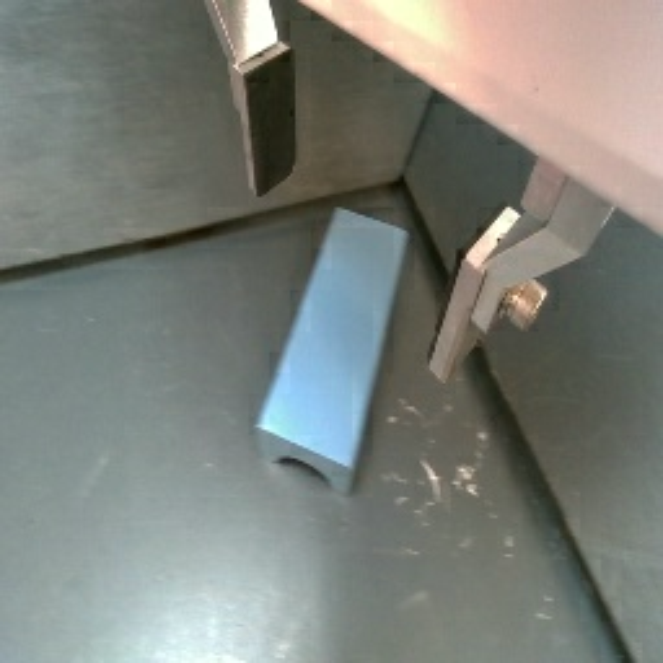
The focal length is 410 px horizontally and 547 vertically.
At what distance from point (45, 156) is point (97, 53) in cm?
4.6

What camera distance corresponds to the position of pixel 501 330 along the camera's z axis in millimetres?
186

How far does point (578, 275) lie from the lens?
0.554 ft

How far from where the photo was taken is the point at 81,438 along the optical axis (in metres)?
0.173

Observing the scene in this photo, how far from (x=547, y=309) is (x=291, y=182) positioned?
13.9 centimetres

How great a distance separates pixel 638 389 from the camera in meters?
0.148

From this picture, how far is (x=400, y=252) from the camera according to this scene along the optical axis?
198 mm

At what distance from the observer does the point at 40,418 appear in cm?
17.7

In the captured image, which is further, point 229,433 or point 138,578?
point 229,433

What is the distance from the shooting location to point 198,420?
0.180 metres

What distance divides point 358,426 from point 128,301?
0.429ft

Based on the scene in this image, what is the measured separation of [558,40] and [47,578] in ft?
0.632

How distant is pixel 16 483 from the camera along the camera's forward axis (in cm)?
16.4

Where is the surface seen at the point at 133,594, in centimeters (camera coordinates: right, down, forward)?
(-7.0, 7.2, 14.8)

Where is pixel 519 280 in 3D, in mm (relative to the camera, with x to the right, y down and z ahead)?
(48, -10, 100)

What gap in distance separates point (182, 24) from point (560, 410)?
222 mm

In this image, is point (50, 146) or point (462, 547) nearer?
point (462, 547)

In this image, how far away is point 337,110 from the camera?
22.8cm

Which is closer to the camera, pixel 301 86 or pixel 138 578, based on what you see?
pixel 138 578

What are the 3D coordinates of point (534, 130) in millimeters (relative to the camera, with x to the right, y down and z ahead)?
(34, -25, 66)

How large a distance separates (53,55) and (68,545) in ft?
0.554
